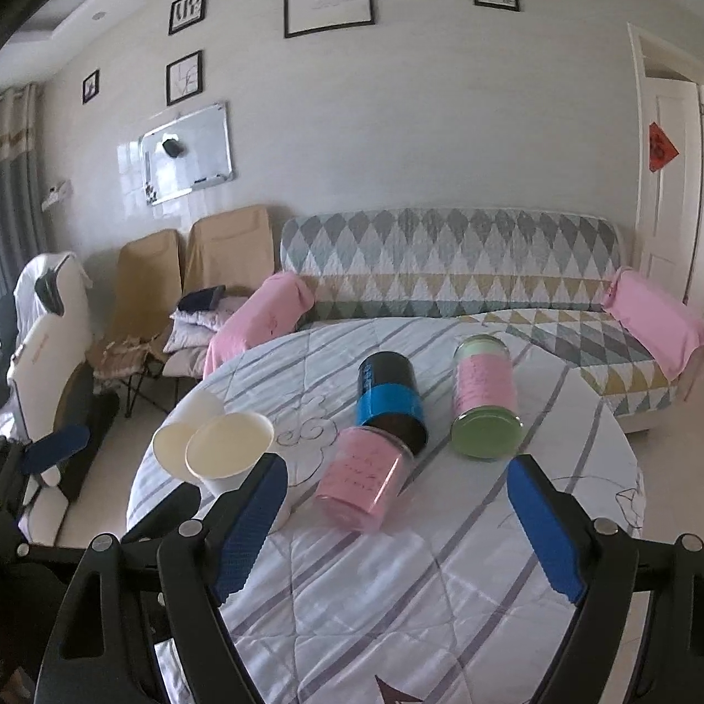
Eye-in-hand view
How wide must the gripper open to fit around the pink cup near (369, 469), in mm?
56 mm
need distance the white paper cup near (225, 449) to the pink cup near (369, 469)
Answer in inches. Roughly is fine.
4 in
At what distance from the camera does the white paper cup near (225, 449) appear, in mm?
213 mm
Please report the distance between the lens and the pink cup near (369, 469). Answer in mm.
237 mm
